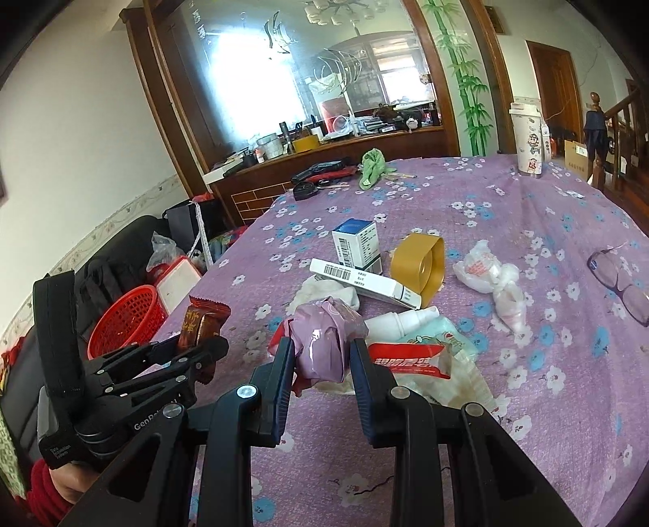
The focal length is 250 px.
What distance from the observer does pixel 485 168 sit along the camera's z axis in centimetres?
50.4

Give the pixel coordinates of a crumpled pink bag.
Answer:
(324, 340)

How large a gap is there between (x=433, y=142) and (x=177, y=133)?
57.39 inches

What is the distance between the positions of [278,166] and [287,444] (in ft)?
3.42

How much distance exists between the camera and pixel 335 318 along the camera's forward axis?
123mm

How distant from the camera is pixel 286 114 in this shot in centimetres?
102.2

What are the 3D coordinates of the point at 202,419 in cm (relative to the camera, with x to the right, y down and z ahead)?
(-3.9, 4.6, 6.6)

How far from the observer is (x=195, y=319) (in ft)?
0.63

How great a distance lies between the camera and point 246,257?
0.46m

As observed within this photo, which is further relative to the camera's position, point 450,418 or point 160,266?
point 160,266

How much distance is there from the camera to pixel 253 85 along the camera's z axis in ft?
3.17

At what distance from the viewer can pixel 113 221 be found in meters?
1.11

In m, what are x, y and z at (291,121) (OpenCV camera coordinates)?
(-0.141, -0.776, 1.030)

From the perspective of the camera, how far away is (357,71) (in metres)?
0.77

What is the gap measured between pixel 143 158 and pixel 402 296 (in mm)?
1836

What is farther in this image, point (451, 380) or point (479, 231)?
point (479, 231)

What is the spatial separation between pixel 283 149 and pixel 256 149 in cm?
12.9

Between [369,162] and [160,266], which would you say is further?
[160,266]
